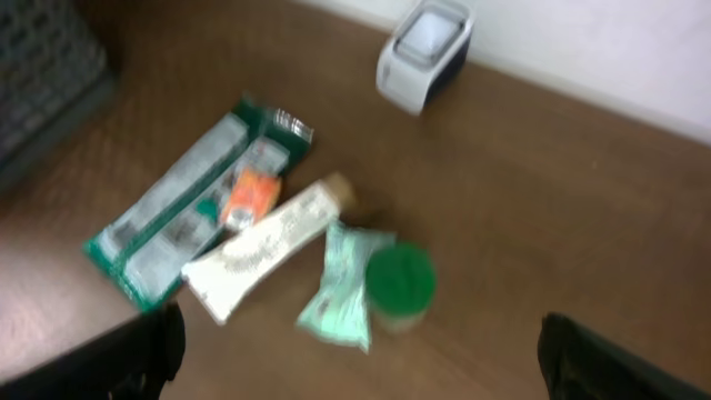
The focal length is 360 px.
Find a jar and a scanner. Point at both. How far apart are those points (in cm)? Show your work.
Jar: at (399, 282), depth ≈ 32.8 cm
Scanner: at (424, 43), depth ≈ 49.2 cm
Offset in the image plane ≈ 29.4 cm
Depth offset = 49.2 - 32.8 = 16.4 cm
Total distance = √(offset in the image plane² + depth offset²) = √(29.4² + 16.4²) = 33.7 cm
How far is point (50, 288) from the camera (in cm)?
45.3
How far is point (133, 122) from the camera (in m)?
0.580
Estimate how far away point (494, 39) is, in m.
0.524
